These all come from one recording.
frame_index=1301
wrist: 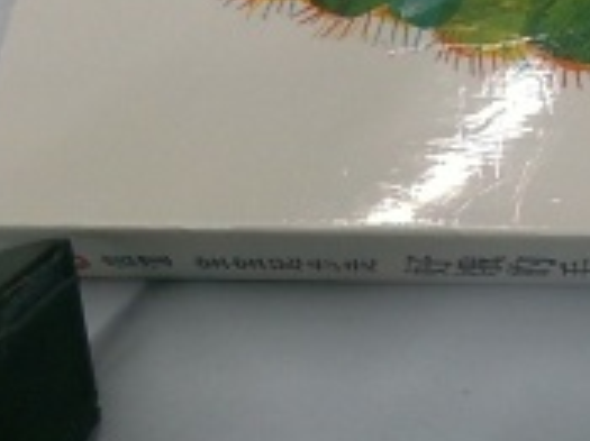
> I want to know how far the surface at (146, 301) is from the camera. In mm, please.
Approximately 105mm
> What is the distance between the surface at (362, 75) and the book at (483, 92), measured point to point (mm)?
Approximately 16mm
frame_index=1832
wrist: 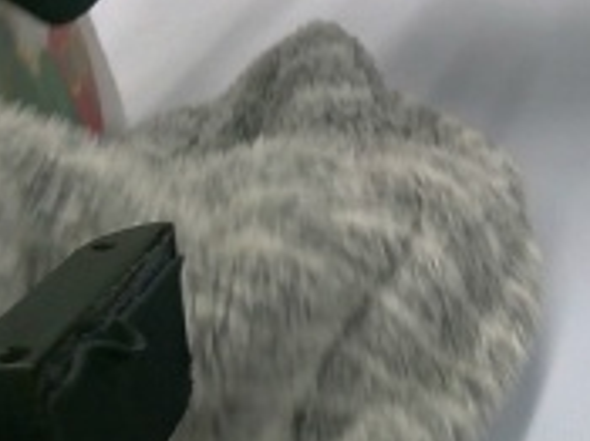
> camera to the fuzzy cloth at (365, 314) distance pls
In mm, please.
Approximately 181mm
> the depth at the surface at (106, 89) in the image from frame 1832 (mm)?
Approximately 234mm
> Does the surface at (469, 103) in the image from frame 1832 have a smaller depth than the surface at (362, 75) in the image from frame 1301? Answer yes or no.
No
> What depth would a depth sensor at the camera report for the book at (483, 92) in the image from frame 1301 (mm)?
Approximately 95mm
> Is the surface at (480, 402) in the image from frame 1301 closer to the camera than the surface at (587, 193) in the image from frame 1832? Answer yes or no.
Yes
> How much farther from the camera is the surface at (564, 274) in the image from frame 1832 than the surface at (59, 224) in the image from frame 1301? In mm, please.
125mm
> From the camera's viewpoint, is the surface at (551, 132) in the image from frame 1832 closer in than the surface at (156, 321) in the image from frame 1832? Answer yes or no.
No
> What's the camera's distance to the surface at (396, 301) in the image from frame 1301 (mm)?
Approximately 101mm
